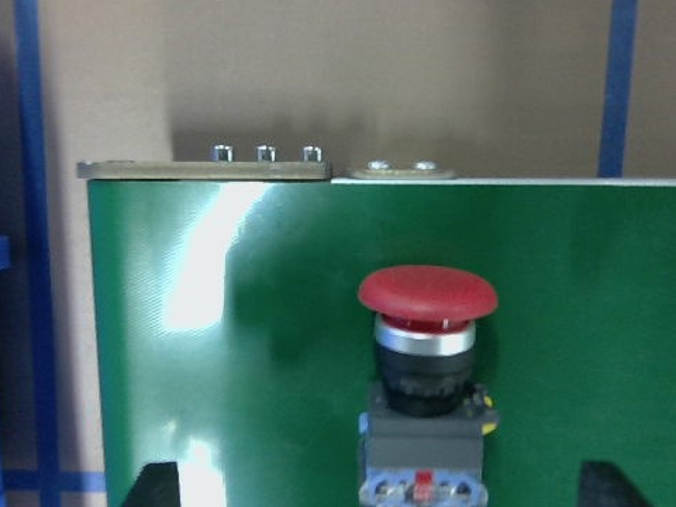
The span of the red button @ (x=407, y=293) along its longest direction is 4.2 centimetres.
